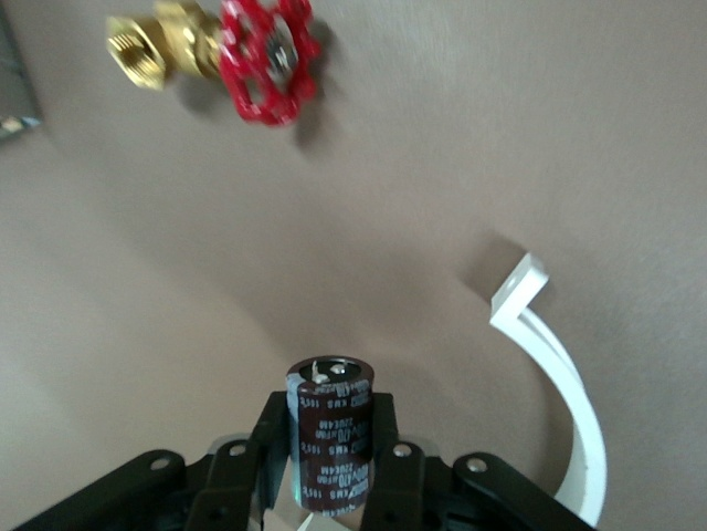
more remote of the spot at (541, 290) and the red-handled brass valve at (238, 55): The spot at (541, 290)
real distance the dark brown capacitor at (328, 437) to the spot at (431, 326): 7 centimetres
true distance the red-handled brass valve at (238, 55) to the spot at (213, 248): 10 centimetres
direct distance the spot at (123, 232)–the spot at (48, 193): 5 centimetres
depth at the dark brown capacitor at (328, 437): 14 centimetres
the spot at (431, 326) distance to camera: 19 centimetres
